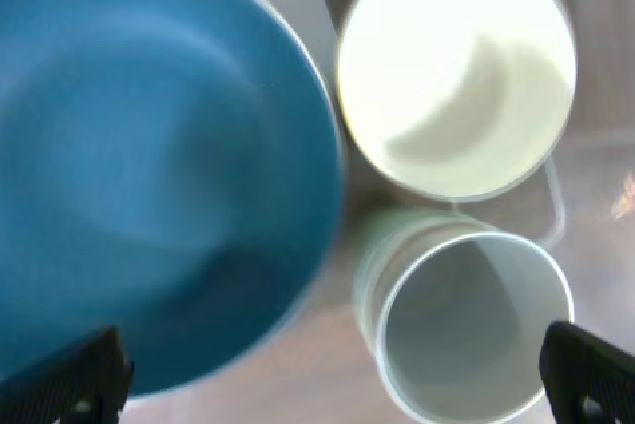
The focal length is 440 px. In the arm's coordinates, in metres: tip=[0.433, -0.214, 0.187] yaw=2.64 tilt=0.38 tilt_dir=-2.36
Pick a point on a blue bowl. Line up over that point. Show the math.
Blue bowl: at (129, 173)
Spot straight below the gripper: (309, 235)
Gap right in the picture ≈ -0.099 m
Gap up in the picture ≈ 0.030 m
Picture right, in the arm's axes = (cos(yaw), sin(yaw)) = (cos(2.64), sin(2.64)) = (-0.877, 0.481)
Picture up, in the arm's axes = (-sin(yaw), cos(yaw)) = (-0.481, -0.877)
Move = gap right × picture right + gap up × picture up = -0.099 × (-0.877, 0.481) + 0.030 × (-0.481, -0.877) = (0.072, -0.074) m
New position = tip + move = (0.433, -0.214) + (0.072, -0.074) = (0.505, -0.288) m
Distance to move = √(0.072² + (-0.074)²) = 0.103 m
Lined up already (within 0.02 m)? 0.103 ≥ 0.02, so no
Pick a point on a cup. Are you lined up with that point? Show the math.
Cup: at (443, 281)
Spot straight below the gripper: (309, 235)
Gap right in the picture ≈ 0.078 m
Gap up in the picture ≈ -0.032 m
Picture right, in the arm's axes = (cos(yaw), sin(yaw)) = (cos(2.64), sin(2.64)) = (-0.877, 0.481)
Picture up, in the arm's axes = (-sin(yaw), cos(yaw)) = (-0.481, -0.877)
Move = gap right × picture right + gap up × picture up = 0.078 × (-0.877, 0.481) + (-0.032) × (-0.481, -0.877) = (-0.053, 0.066) m
New position = tip + move = (0.433, -0.214) + (-0.053, 0.066) = (0.380, -0.148) m
Distance to move = √((-0.053)² + 0.066²) = 0.085 m
Lined up (within 0.02 m)? 0.085 ≥ 0.02, so no
